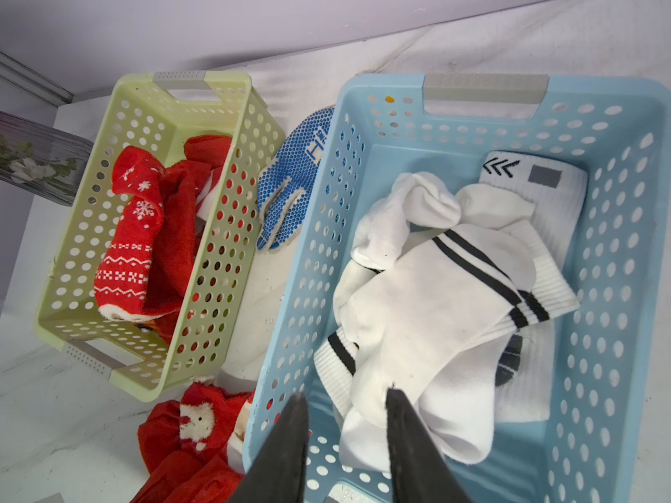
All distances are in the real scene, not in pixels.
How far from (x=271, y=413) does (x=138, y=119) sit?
375 mm

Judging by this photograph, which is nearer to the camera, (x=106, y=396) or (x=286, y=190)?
(x=286, y=190)

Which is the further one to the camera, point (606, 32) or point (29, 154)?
point (29, 154)

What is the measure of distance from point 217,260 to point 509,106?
10.86 inches

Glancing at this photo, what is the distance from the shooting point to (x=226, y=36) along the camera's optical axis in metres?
0.39

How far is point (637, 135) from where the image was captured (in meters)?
0.17

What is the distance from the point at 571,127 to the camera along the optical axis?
0.20 metres

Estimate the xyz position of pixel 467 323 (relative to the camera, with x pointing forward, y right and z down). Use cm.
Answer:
(17.9, 8.5, 4.3)

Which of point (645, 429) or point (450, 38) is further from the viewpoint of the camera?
point (450, 38)

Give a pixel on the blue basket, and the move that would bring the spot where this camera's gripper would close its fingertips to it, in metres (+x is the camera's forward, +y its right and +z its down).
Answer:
(625, 262), offset (0.066, 0.169, -0.043)

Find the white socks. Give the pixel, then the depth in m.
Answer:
[426,305], 0.194 m

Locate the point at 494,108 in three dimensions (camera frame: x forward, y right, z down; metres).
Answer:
(0.206, 0.119, -0.100)

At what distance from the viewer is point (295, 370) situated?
24.5 cm

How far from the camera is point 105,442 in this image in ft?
1.20

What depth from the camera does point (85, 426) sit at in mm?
383

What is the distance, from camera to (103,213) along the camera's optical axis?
1.176 ft

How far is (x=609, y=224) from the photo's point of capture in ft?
0.60

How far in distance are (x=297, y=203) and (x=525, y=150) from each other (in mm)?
220

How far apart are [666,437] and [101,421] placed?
56.6 cm
